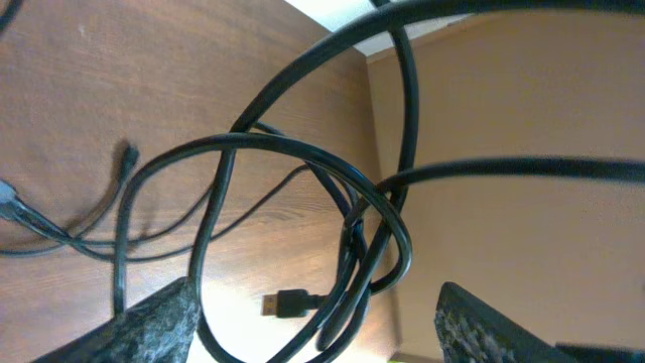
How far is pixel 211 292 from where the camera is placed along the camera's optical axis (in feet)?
1.371

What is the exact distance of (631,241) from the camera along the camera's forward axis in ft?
2.075

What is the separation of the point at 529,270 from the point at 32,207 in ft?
2.816

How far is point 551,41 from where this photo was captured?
70.6cm

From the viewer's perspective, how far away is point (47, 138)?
298mm

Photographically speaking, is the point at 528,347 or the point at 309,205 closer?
the point at 528,347

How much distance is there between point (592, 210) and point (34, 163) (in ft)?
2.943

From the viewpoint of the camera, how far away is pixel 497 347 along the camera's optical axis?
6.8 centimetres

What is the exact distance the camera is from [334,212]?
2.248 ft

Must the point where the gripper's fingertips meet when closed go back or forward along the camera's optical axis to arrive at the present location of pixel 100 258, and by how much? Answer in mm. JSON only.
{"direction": "forward", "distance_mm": 225}

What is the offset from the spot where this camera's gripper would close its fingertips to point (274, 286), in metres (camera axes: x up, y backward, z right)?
(-0.131, -0.418, -0.075)

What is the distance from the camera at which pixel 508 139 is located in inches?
29.53

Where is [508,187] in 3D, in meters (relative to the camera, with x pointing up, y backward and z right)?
(-0.012, -0.750, 0.427)

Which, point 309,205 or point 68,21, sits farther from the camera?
point 309,205

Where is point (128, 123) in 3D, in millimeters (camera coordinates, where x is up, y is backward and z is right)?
(65, -360, -216)

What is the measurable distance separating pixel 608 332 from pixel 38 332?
35.91 inches

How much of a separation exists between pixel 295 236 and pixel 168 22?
1.212ft

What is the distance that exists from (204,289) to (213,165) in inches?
6.36

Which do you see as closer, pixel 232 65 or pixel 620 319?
pixel 232 65

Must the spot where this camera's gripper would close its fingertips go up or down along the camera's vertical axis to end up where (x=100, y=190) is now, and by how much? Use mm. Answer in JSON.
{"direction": "up", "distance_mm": 26}

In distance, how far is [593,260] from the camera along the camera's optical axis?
2.178 feet

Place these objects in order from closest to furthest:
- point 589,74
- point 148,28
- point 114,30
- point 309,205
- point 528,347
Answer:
1. point 528,347
2. point 114,30
3. point 148,28
4. point 309,205
5. point 589,74

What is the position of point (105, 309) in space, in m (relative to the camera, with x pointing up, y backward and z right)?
(-0.125, -0.318, -0.214)

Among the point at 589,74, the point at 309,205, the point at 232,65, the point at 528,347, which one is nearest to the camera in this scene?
the point at 528,347

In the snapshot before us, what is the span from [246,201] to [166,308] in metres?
0.418

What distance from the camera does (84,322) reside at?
302 millimetres

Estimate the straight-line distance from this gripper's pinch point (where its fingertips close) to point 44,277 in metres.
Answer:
0.311
